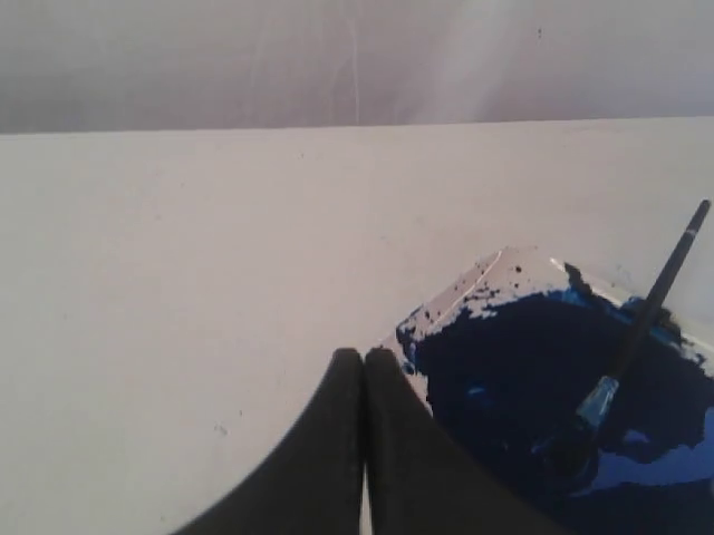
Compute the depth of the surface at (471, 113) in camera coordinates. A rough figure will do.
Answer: around 29 inches
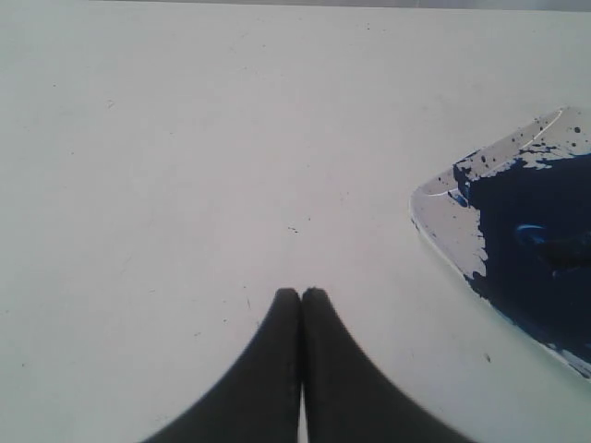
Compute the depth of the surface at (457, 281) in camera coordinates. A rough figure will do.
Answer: around 11 inches
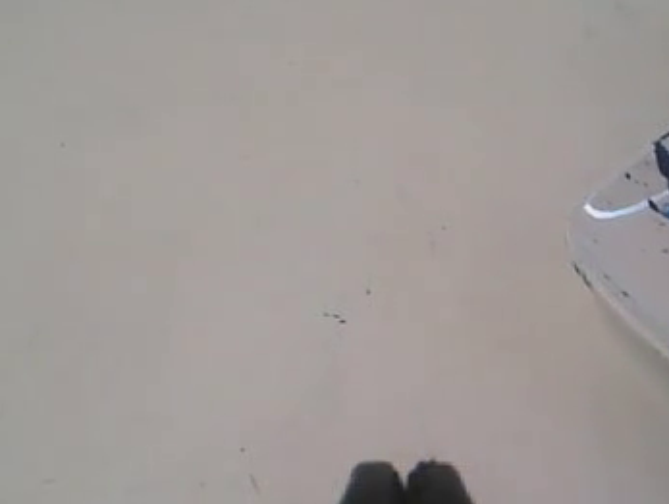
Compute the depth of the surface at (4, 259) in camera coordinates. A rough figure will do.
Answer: around 14 inches
